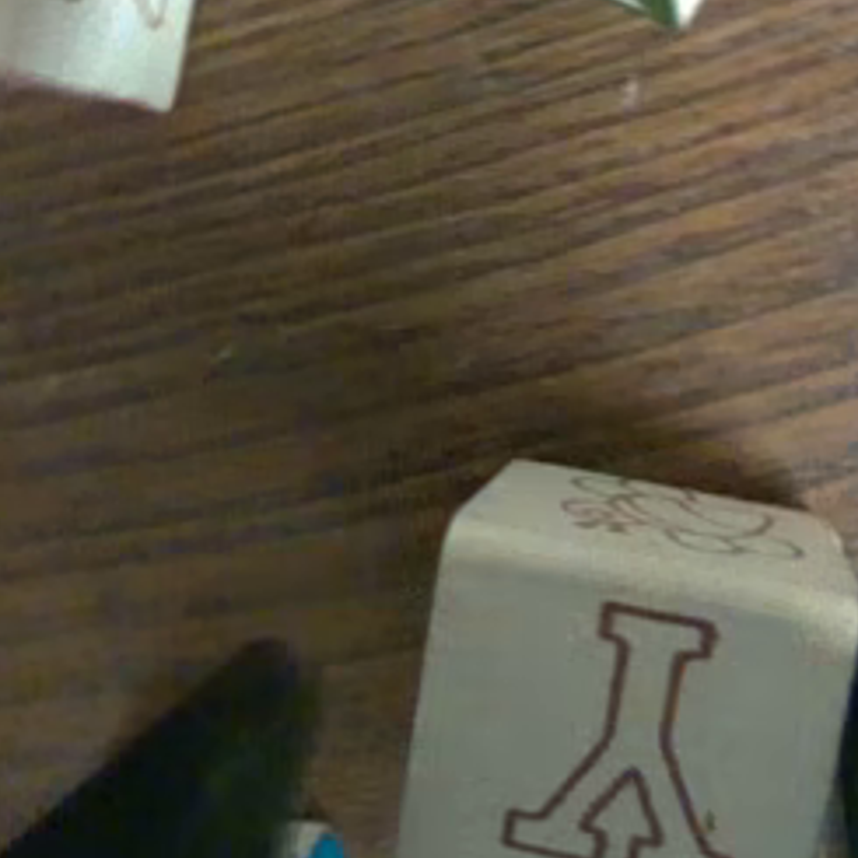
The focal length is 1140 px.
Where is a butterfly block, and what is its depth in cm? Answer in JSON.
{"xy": [649, 614], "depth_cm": 8.4}
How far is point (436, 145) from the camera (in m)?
0.119
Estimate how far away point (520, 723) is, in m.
0.086
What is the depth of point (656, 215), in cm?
11.6
